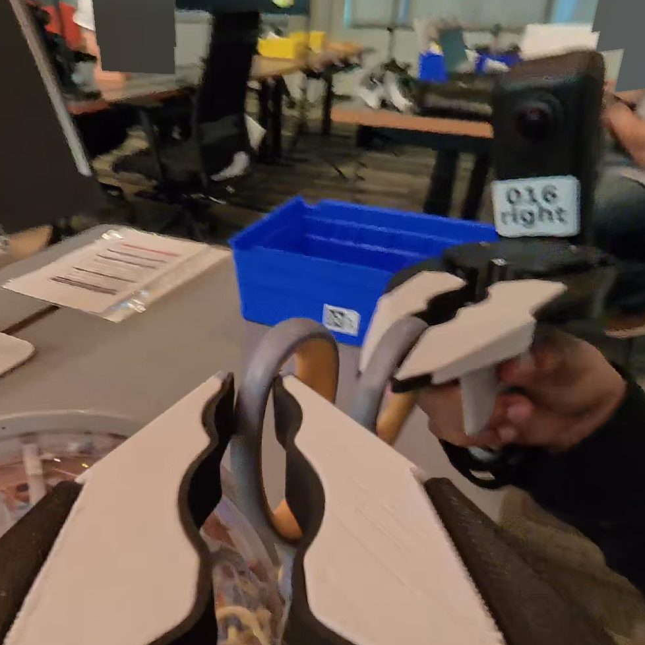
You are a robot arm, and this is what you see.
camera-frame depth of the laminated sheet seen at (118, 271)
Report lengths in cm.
81 centimeters, roughly.
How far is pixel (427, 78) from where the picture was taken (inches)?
Pixel (427, 78) sits about 84 inches away.
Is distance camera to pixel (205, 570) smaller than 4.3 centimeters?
nope
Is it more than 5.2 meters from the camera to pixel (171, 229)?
nope
